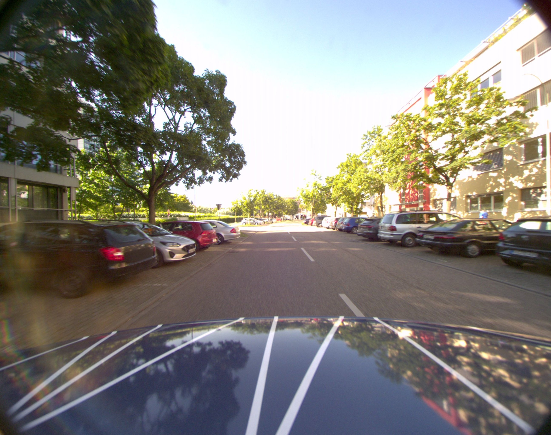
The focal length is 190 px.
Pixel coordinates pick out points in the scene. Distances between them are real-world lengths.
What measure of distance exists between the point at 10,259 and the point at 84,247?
132 centimetres

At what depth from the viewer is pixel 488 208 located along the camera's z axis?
16425mm

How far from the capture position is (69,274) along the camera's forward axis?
3.59 m

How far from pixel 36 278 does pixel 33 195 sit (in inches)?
716

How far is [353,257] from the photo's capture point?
7909 millimetres

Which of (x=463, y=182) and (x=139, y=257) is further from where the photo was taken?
(x=463, y=182)

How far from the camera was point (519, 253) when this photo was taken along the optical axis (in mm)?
4951

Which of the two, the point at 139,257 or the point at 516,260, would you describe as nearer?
the point at 139,257

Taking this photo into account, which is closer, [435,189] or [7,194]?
[7,194]

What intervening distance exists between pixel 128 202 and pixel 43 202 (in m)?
6.72

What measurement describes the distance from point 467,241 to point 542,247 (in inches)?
79.0

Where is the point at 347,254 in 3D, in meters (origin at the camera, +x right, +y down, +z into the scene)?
(3.13, 1.53, 8.58)

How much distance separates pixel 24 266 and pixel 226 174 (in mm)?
13983

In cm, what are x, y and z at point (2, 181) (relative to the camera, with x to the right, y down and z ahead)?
(-1858, -260, 1310)

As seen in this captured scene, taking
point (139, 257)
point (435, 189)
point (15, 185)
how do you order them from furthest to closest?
point (435, 189) > point (15, 185) > point (139, 257)

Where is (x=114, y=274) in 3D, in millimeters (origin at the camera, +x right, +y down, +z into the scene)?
(-3188, 1081, 3813)

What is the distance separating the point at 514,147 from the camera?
1422 cm

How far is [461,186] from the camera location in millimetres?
18390

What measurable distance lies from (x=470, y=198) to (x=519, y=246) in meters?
17.3

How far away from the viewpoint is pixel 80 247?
12.5 feet

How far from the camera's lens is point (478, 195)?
55.7 ft

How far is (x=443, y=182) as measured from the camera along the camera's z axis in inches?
573

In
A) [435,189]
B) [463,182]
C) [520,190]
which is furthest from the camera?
[435,189]
